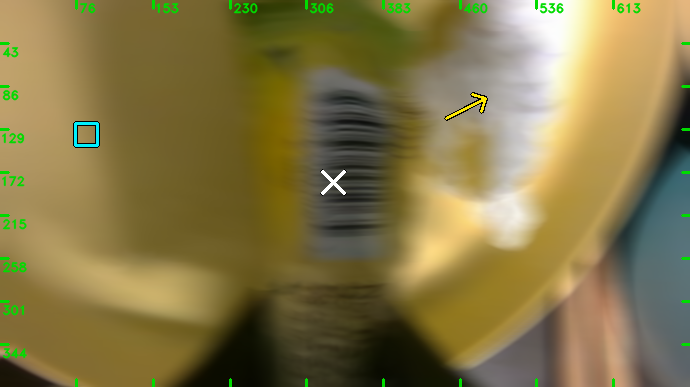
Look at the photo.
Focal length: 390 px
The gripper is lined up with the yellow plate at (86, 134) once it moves 0.06 m to the left and 0.04 m up.
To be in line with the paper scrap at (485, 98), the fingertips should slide 0.04 m to the right.
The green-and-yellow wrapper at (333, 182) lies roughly 0.04 m from the fingertips.
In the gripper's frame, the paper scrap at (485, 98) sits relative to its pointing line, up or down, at 0.05 m up.
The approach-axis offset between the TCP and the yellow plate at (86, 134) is 0.02 m.
